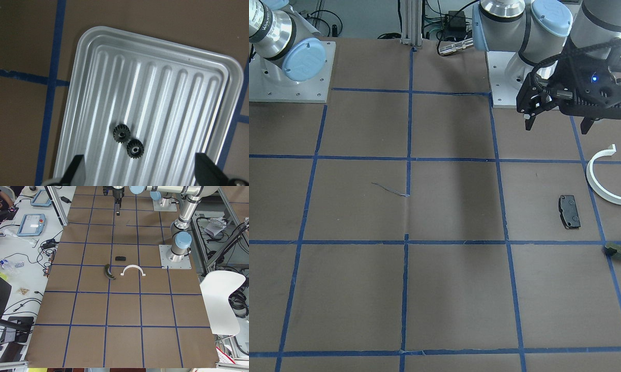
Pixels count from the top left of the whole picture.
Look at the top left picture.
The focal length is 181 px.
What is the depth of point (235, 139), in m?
0.239
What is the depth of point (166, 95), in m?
0.228
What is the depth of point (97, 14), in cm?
21.1
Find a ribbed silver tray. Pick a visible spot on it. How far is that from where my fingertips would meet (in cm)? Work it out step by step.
Where the fingertips would meet: at (138, 158), depth ≈ 16.0 cm
Ribbed silver tray: at (97, 77), depth ≈ 22.3 cm
Forward = object depth - fingertip depth = 22.3 - 16.0 = 6.3 cm
Right of the fingertips ≈ -4.6 cm
Down from the fingertips ≈ -7.7 cm
Distance = √(forward² + right² + down²) = √(6.3² + (-4.6)² + (-7.7)²) = 11.0 cm
